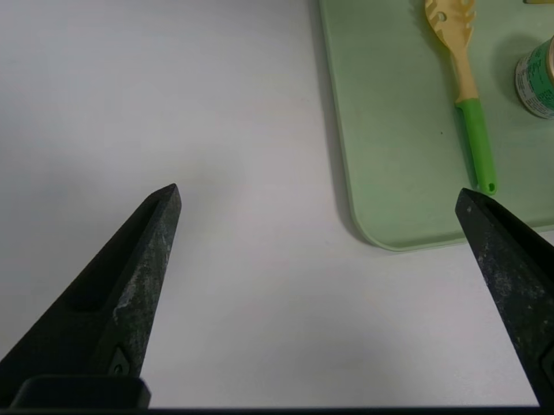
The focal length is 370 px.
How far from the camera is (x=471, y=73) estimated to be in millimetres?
284

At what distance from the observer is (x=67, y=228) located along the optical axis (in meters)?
0.236

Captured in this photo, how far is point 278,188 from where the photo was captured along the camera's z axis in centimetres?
26.2

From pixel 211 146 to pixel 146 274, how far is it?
176 millimetres

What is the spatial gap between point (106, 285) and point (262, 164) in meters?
0.189

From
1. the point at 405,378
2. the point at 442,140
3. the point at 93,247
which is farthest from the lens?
the point at 442,140

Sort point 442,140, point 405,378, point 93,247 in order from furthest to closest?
point 442,140, point 405,378, point 93,247

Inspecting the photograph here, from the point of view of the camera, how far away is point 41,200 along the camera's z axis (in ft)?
0.773

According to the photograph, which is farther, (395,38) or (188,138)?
(395,38)

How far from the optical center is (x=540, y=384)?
8.1 centimetres

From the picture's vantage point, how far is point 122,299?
78 mm

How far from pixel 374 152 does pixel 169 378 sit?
208mm

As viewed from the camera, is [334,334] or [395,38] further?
[395,38]

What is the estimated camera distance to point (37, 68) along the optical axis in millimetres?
246

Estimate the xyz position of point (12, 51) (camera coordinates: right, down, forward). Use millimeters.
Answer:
(-171, -101, 245)

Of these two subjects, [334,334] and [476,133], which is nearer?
[334,334]

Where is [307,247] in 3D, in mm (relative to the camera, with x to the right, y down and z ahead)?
(22, 28, 260)

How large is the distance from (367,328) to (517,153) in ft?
0.620

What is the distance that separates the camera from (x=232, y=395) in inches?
9.41

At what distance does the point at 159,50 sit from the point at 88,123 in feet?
0.229

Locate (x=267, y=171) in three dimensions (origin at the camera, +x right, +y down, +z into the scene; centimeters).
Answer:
(-0.6, -2.5, 26.2)

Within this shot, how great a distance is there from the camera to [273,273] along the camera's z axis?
253 mm

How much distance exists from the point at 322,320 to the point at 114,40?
23.9 centimetres
